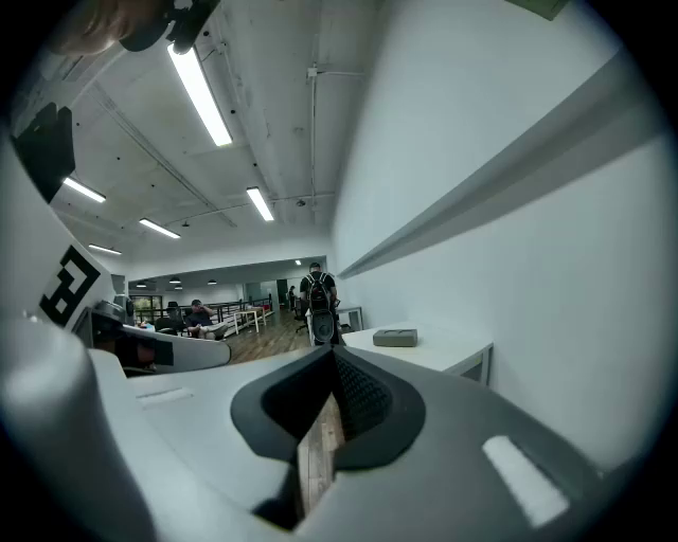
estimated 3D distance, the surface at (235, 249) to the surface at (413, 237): 4.9 meters
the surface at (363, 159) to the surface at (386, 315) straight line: 1.8 meters
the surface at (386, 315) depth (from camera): 1.8 meters
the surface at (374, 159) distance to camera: 1.3 meters
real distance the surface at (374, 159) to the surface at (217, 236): 5.2 meters
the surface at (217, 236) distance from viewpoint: 4.4 meters
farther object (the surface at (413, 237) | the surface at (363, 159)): the surface at (363, 159)
